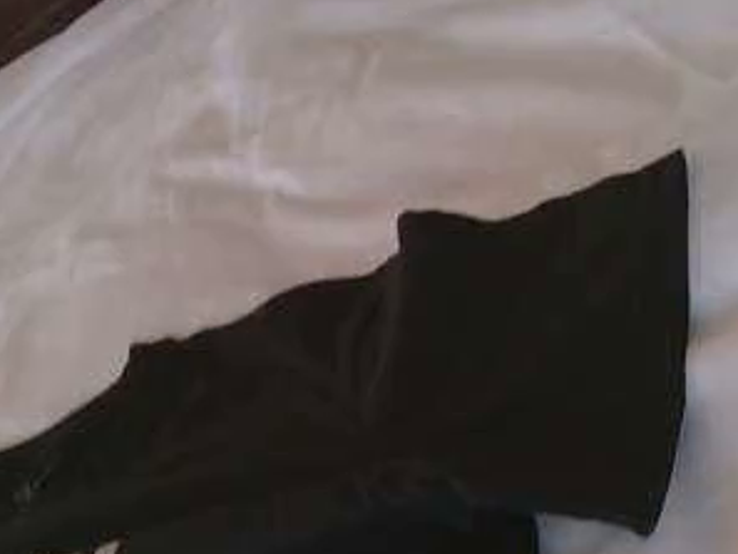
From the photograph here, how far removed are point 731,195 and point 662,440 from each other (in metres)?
0.118

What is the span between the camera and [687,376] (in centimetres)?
35.4

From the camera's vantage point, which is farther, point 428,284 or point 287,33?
point 287,33

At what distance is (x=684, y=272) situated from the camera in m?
0.386

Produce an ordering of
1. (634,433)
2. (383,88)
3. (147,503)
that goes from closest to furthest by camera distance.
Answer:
(634,433) → (147,503) → (383,88)

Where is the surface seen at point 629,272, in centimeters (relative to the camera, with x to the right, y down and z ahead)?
(10.7, -0.1, 40.2)

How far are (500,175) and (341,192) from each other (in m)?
0.124

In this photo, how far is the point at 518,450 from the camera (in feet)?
1.208

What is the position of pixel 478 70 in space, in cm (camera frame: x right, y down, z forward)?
(7.1, -13.2, 64.7)

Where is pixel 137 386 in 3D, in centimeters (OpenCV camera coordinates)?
(-14.0, 6.7, 58.8)

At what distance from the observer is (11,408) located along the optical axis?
0.660 m

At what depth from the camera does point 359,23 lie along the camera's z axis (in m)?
0.798

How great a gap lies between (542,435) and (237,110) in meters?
0.520

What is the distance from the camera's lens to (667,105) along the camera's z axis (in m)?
0.507

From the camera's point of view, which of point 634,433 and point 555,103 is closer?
point 634,433

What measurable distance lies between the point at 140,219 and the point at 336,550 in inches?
17.36

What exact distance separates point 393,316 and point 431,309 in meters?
0.020

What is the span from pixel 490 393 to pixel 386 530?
70 millimetres

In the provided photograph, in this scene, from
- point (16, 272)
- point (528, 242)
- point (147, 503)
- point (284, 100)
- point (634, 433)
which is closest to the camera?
point (634, 433)

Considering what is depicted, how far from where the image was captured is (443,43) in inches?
27.49

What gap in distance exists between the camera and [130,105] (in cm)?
101.0

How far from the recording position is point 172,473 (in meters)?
0.506

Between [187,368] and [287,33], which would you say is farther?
[287,33]
